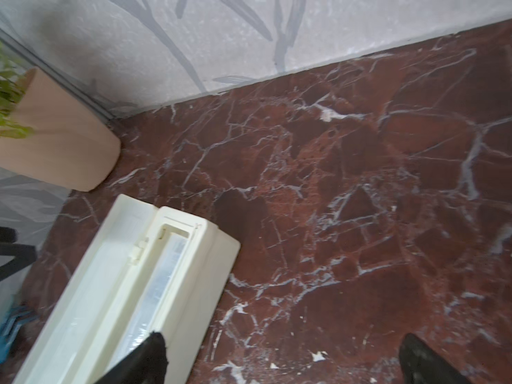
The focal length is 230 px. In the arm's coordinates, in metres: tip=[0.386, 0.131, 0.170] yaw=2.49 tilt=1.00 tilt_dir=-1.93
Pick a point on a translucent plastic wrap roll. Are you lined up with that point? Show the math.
Translucent plastic wrap roll: at (152, 292)
Going straight down, the gripper lands at: (354, 341)
Offset right in the image ~ -0.226 m
Offset up in the image ~ 0.045 m
Image right, in the arm's axes = (cos(yaw), sin(yaw)) = (cos(2.49), sin(2.49)) = (-0.795, 0.606)
Image up, in the arm's axes = (-sin(yaw), cos(yaw)) = (-0.606, -0.795)
Move = offset right * image right + offset up * image up = -0.226 * (-0.795, 0.606) + 0.045 * (-0.606, -0.795) = (0.152, -0.173) m
New position = tip + move = (0.386, 0.131) + (0.152, -0.173) = (0.538, -0.042) m
Distance to move = sqrt(0.152**2 + (-0.173)**2) = 0.230 m
Lined up (within 0.02 m)? 0.230 >= 0.02, so no
